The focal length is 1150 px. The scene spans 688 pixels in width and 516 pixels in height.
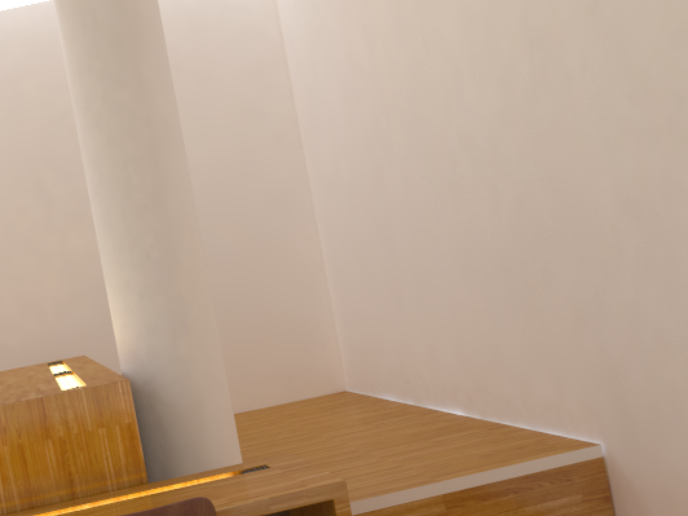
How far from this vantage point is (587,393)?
4607 millimetres

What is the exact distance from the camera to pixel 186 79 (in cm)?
789

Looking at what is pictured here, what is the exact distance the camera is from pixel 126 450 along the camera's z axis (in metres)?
4.07

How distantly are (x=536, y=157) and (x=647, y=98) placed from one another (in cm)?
88

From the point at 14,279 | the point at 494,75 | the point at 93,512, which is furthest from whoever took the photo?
the point at 14,279

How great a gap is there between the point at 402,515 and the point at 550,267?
1.19 m

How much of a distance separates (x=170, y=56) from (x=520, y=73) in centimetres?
376

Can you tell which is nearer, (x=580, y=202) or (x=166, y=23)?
(x=580, y=202)

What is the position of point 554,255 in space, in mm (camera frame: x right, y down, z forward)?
(846, -9, 4682)

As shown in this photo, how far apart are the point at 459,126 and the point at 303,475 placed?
224cm

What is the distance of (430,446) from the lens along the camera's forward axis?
517 centimetres

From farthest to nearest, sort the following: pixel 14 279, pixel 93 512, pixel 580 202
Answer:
pixel 14 279, pixel 580 202, pixel 93 512

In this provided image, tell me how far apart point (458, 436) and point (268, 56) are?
3.70m

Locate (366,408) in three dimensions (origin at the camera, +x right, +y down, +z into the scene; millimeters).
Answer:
(135, 908, 6932)

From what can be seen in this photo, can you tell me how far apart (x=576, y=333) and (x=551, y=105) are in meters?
0.90

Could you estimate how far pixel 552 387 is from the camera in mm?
4903

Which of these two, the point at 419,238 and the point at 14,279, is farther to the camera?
the point at 14,279

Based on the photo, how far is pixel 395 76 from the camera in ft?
19.9

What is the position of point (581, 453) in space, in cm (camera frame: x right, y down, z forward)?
(93, 76, 452)

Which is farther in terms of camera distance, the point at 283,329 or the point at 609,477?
the point at 283,329

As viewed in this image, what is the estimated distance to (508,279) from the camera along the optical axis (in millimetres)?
5142

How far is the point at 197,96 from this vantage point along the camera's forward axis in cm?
790

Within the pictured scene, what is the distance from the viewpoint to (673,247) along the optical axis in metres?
3.85
